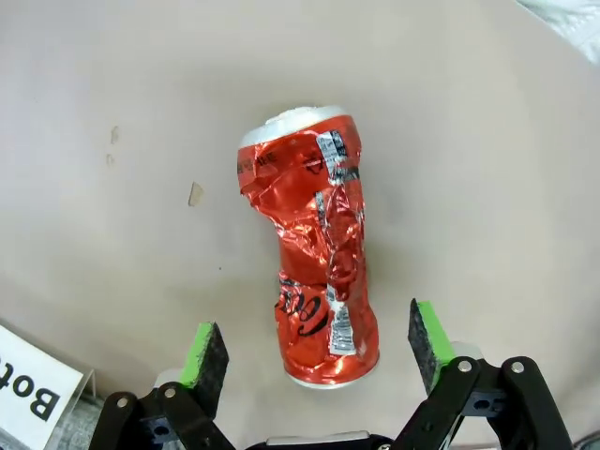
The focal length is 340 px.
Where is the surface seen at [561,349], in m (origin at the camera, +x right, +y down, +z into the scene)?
(0.224, 0.102, 0.217)

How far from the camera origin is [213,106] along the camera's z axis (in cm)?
16.5

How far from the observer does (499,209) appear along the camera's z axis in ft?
0.609

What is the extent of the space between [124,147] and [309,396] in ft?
0.628

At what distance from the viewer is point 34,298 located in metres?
0.184

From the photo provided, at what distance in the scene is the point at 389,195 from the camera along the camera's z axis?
0.181m

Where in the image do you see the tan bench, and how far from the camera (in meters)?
(487, 141), 0.176 meters

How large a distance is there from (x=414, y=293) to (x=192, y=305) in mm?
132

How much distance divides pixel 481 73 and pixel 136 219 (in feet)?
0.715

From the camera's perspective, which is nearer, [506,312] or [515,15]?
[515,15]

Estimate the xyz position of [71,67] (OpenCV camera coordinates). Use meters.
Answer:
(-0.136, -0.097, 0.153)

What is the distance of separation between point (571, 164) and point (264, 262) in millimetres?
220

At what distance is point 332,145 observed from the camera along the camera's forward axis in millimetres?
128

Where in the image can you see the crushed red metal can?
(314, 272)

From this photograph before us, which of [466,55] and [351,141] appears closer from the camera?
[351,141]

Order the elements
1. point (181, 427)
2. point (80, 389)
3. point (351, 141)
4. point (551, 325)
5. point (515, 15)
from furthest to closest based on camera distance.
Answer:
1. point (551, 325)
2. point (80, 389)
3. point (515, 15)
4. point (351, 141)
5. point (181, 427)

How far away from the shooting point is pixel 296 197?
13.9 cm

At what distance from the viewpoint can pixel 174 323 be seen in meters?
0.191

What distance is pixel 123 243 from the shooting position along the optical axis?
17.9 cm
